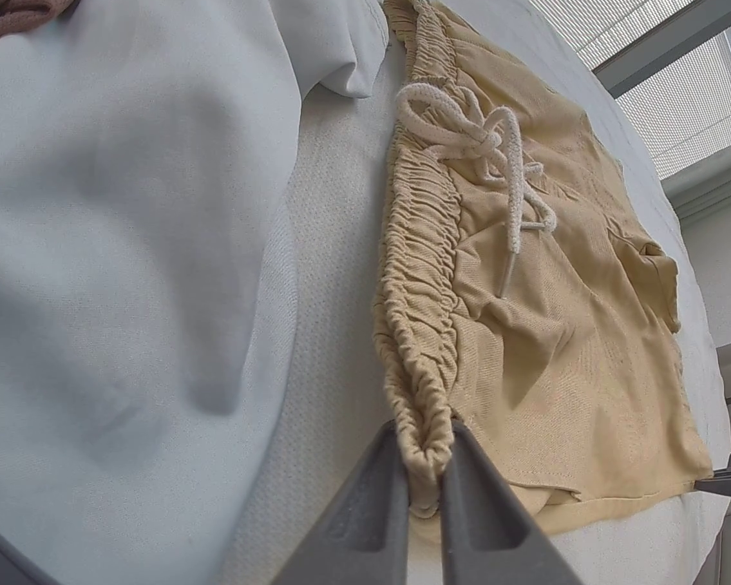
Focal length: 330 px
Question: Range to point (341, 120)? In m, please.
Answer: 0.144 meters

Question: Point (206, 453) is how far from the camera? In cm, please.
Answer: 7.7 centimeters

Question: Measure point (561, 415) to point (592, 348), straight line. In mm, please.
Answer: 70 millimeters

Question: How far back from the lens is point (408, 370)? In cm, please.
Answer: 9.0 centimeters

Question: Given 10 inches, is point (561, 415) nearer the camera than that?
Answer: yes

